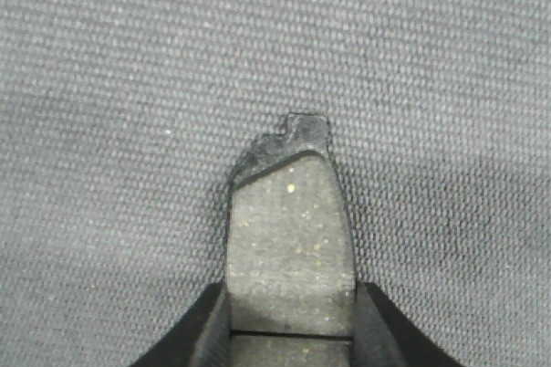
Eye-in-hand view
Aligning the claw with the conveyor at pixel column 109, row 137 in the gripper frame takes 1.9 in to the left and 1.7 in up.
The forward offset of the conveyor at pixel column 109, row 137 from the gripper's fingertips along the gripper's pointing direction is 0.8 in.
